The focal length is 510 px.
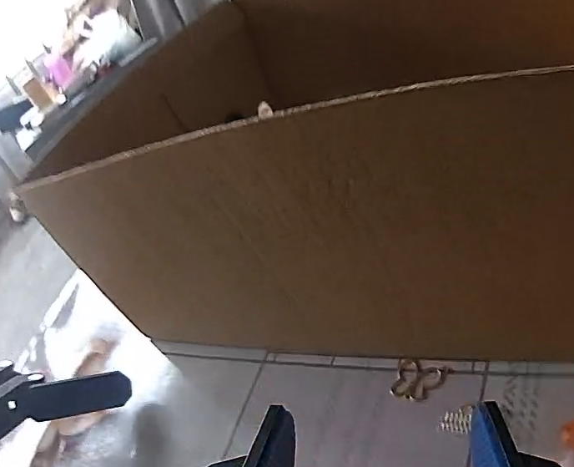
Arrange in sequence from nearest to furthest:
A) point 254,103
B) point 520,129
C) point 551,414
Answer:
point 520,129 → point 551,414 → point 254,103

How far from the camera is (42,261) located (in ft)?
5.889

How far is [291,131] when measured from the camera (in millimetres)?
138

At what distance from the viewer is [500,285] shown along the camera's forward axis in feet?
0.490

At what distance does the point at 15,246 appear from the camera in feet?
6.899

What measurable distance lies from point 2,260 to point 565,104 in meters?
2.432

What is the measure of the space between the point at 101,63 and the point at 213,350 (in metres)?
1.578

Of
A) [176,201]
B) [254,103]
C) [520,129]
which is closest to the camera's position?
[520,129]

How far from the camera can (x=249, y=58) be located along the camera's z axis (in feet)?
1.239

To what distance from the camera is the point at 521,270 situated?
0.141 m

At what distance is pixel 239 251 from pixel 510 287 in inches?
3.81

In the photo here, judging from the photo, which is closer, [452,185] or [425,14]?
[452,185]

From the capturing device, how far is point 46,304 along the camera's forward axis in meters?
1.532

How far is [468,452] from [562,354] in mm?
50

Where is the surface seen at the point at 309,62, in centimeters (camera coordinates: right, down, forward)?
(1.3, -12.8, 36.8)

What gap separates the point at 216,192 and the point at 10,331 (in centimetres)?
171.2

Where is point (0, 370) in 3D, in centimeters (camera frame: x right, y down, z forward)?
(-15.7, 6.6, 23.7)

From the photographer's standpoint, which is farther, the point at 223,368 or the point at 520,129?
the point at 223,368

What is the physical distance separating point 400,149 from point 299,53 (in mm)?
265

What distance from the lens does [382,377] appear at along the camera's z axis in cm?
19.9

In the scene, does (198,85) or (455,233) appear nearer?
(455,233)

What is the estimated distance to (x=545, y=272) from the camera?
138mm

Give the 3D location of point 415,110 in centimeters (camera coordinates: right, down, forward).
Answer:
(3.0, -3.0, 11.8)
